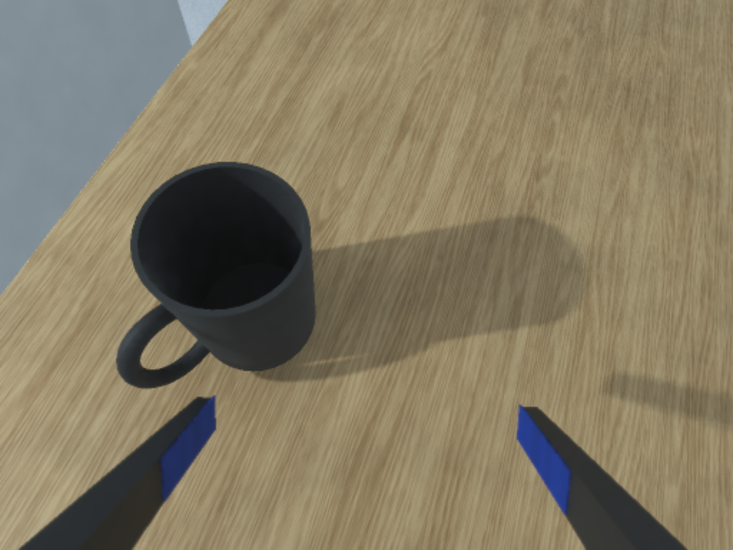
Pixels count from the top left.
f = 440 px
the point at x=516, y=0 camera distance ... 45.7 cm
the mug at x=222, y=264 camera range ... 29.5 cm
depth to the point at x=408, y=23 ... 43.0 cm
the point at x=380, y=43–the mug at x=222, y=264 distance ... 26.5 cm
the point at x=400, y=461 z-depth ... 27.3 cm
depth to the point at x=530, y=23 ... 44.5 cm
